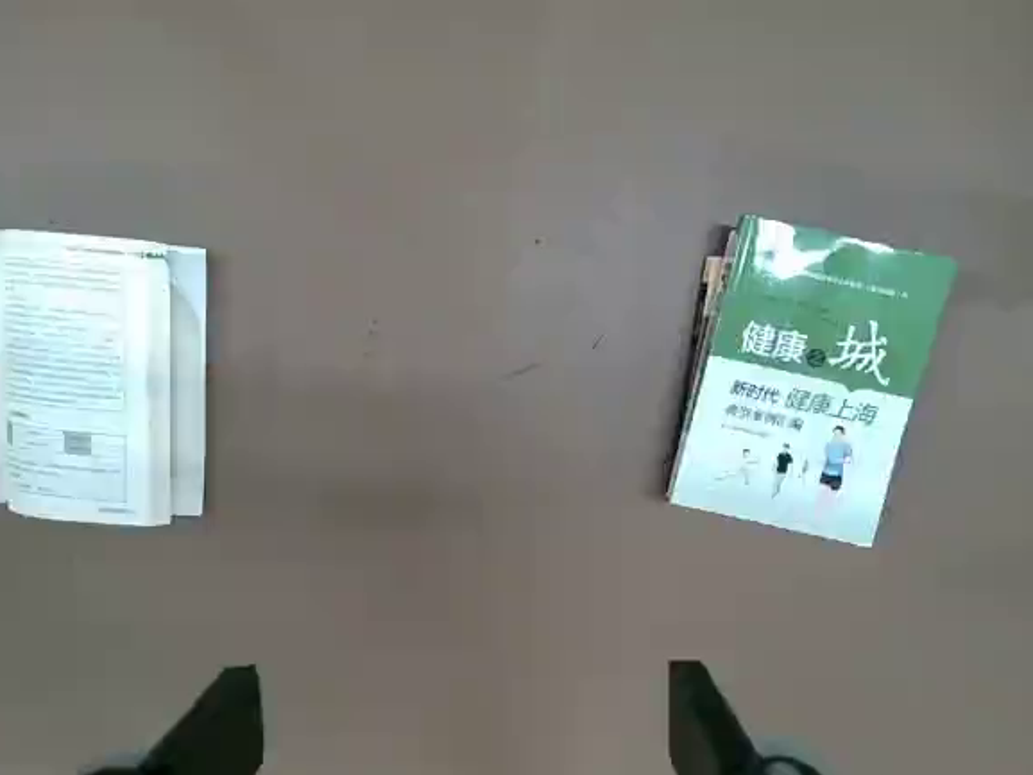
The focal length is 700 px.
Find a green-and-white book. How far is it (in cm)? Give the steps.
Pixel: (810, 380)
Edges: (772, 525), (837, 235)
Apparent size = sqrt((837 - 772)**2 + (525 - 235)**2) = 297 px
Actual size ~ 23.7 cm
Distance = focal length * actual size / apparent size = 700 * 23.7 / 297 = 55.9 cm
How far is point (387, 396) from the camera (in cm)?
60.8
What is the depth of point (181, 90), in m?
0.574
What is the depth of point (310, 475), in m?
0.621
